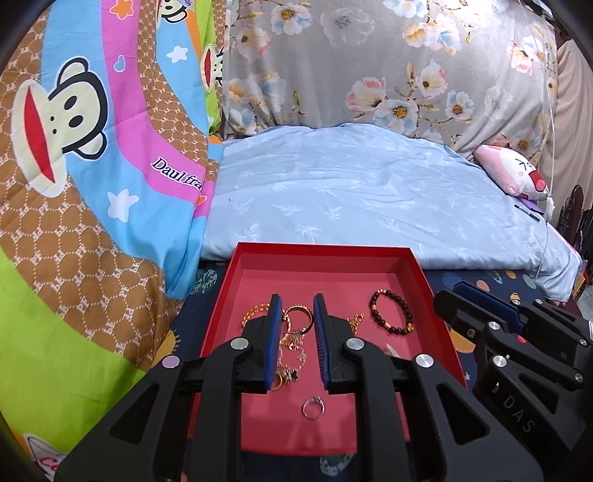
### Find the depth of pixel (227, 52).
62 cm

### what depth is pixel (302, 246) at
30 cm

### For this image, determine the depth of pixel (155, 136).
37 cm

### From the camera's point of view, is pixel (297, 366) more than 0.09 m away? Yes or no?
Yes

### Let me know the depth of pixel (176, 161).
39 cm

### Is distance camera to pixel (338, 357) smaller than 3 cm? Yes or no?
No

